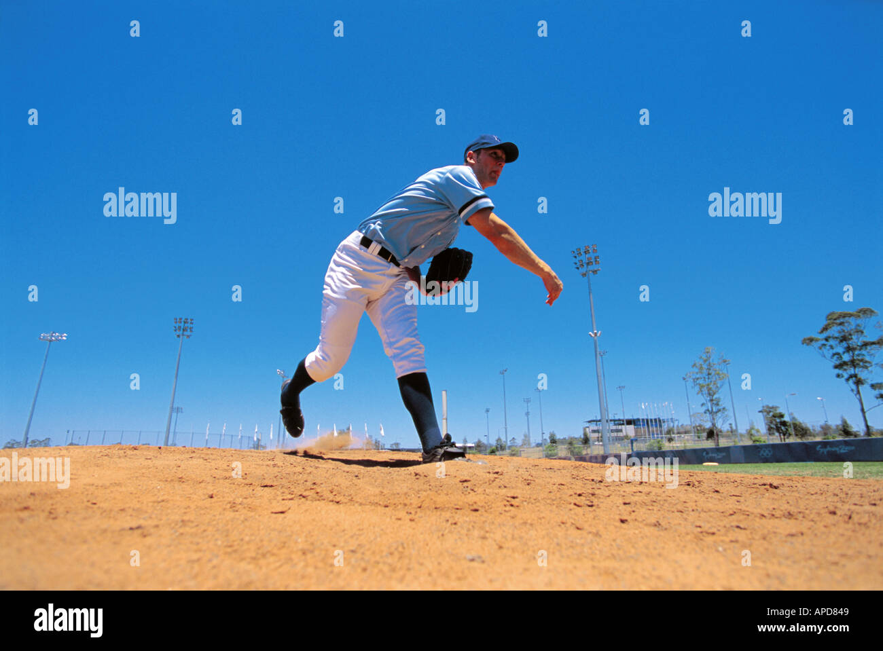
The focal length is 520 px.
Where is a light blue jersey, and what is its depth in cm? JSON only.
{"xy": [427, 214], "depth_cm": 240.2}
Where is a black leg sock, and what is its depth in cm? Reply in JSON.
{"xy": [420, 407], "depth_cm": 235.1}
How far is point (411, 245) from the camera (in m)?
2.460
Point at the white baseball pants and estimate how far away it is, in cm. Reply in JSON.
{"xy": [358, 297], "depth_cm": 250.3}
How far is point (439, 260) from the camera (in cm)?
259.3
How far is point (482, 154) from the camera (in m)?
2.516
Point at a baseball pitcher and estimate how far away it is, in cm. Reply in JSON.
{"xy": [397, 267], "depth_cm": 247.8}
